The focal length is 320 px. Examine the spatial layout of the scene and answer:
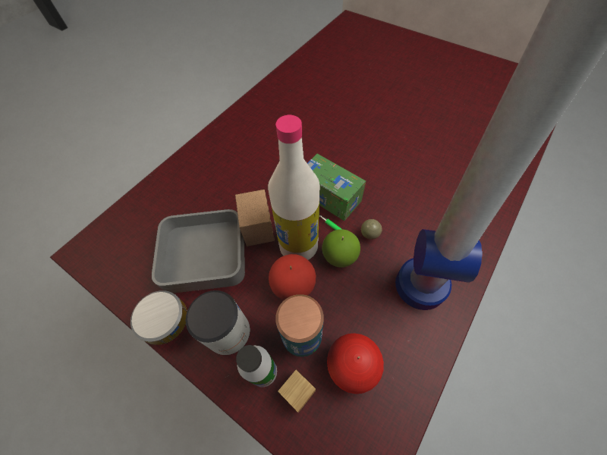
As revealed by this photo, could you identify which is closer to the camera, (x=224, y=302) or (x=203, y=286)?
(x=224, y=302)

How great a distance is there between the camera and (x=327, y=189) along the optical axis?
0.610m

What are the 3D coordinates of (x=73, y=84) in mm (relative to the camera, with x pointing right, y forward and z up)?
(-1587, 2196, 986)

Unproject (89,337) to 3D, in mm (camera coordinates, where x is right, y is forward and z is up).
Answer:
(-885, 1316, -453)

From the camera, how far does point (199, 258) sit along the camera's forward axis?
614 millimetres

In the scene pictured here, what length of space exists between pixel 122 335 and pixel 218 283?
1014 mm

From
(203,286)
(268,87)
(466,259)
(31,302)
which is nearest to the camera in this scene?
(466,259)

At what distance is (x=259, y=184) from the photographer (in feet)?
2.321

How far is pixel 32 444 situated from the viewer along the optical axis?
1.130 metres

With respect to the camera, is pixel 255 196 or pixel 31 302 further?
pixel 31 302

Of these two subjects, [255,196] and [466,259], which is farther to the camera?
[255,196]

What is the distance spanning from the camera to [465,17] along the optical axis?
905mm

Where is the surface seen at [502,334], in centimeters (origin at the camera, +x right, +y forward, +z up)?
(80.1, 128.1, -42.9)

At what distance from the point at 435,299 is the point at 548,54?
380mm

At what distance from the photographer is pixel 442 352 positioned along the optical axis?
0.520 meters

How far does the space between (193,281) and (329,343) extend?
0.254 meters

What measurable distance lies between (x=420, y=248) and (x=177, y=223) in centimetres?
45.9

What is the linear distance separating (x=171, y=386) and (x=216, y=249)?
0.881 meters

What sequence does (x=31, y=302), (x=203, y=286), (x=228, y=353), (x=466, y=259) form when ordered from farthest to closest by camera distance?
(x=31, y=302) > (x=203, y=286) > (x=228, y=353) > (x=466, y=259)

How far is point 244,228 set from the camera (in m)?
0.572

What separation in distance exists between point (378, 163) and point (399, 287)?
1.006ft

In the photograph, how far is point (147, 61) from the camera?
231.8 centimetres

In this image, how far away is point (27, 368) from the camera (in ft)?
4.134
